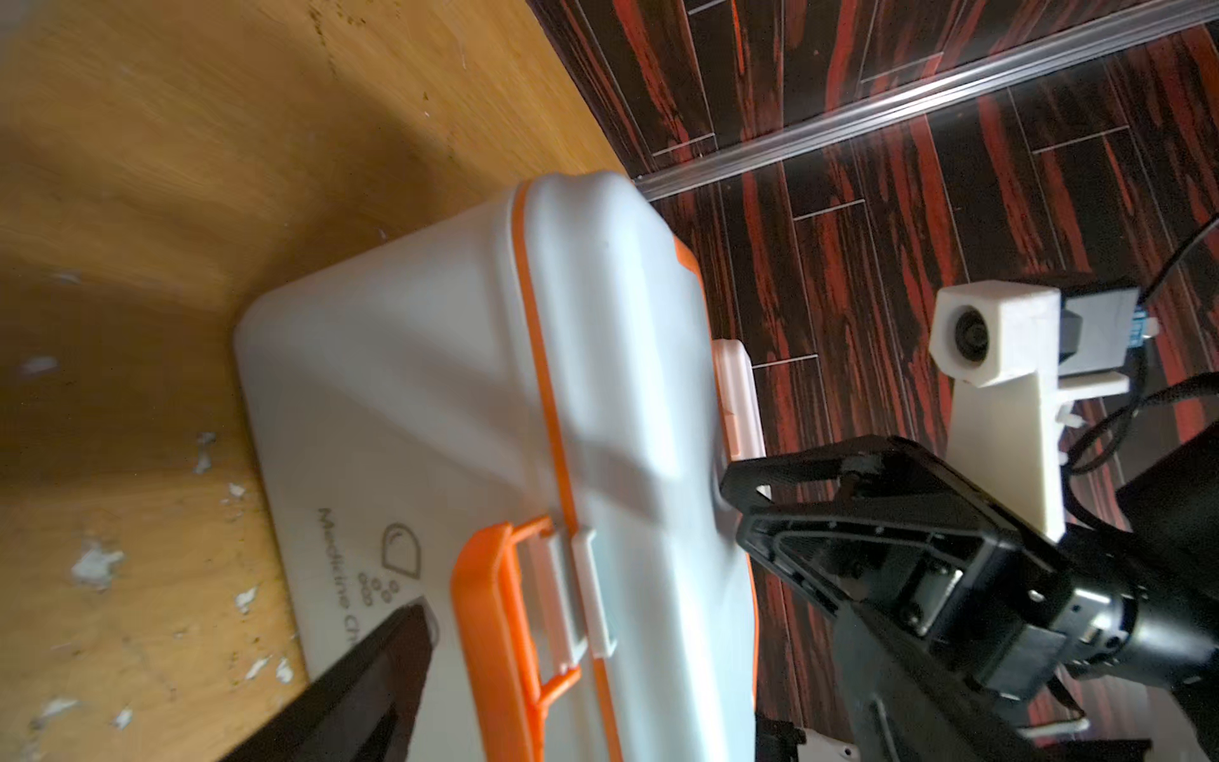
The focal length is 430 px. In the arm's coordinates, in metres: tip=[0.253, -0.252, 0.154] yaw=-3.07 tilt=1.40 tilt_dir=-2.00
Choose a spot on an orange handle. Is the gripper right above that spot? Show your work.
Orange handle: at (476, 591)
Where the gripper would land: (200, 644)
Offset right in the picture ~ -0.020 m, ignoring height (the point only appears right of the landing spot because of the viewpoint)
Offset up in the picture ~ 0.005 m
Picture right, in the arm's axes = (cos(yaw), sin(yaw)) = (cos(-3.07), sin(-3.07)) = (-0.997, -0.072)
Picture up, in the arm's axes = (-sin(yaw), cos(yaw)) = (0.072, -0.997)
Move = offset right * picture right + offset up * picture up = -0.020 * (-0.997, -0.072) + 0.005 * (0.072, -0.997) = (0.020, -0.004) m
Goal = tip + move = (0.253, -0.252) + (0.020, -0.004) = (0.273, -0.256) m
Length of the move = sqrt(0.020**2 + (-0.004)**2) = 0.02040 m
Lined up (within 0.02 m)? 0.02040 >= 0.02, so no
